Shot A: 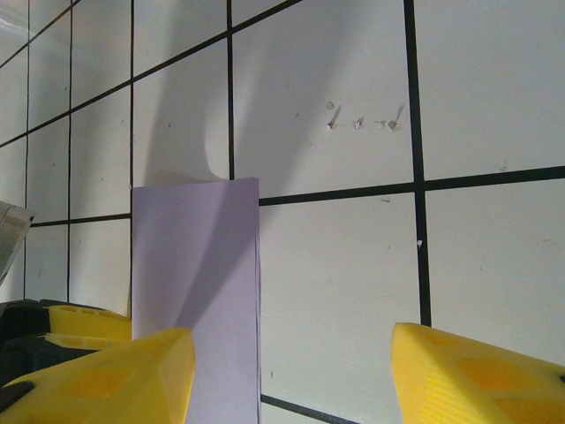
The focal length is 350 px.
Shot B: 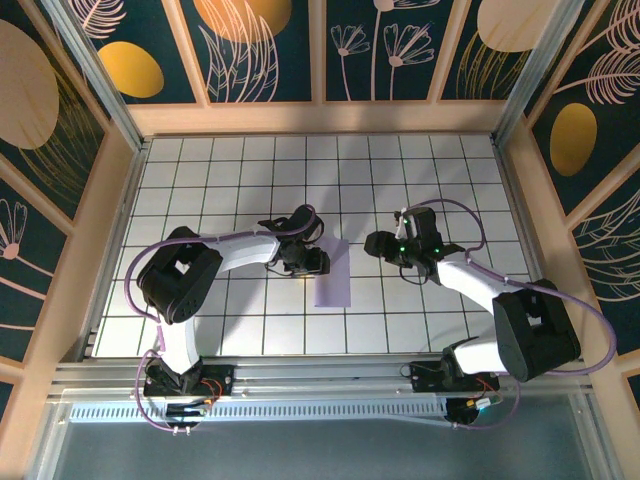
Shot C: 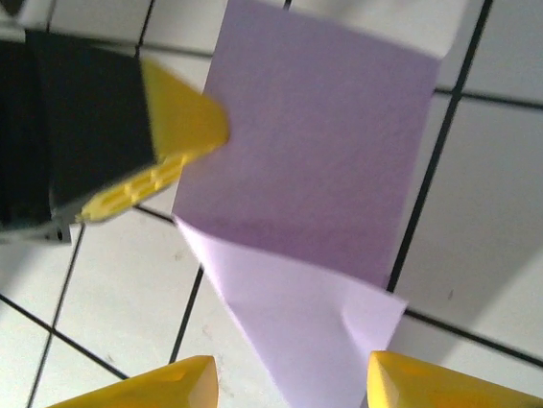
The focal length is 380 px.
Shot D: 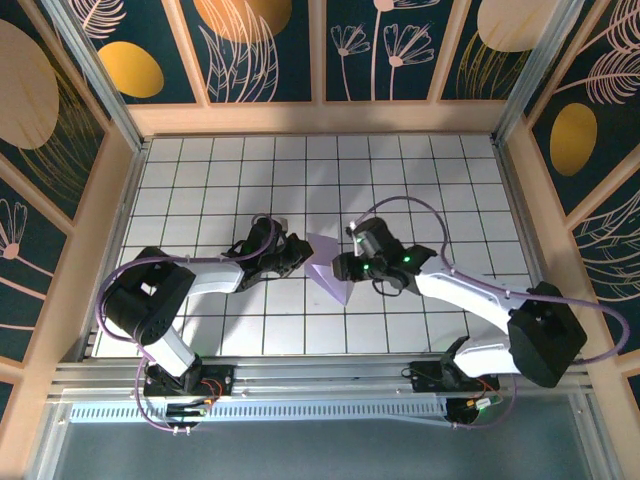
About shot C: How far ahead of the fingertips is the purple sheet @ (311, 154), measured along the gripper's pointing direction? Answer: 9.1 centimeters.
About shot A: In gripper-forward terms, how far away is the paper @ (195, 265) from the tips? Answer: 10.6 centimeters.
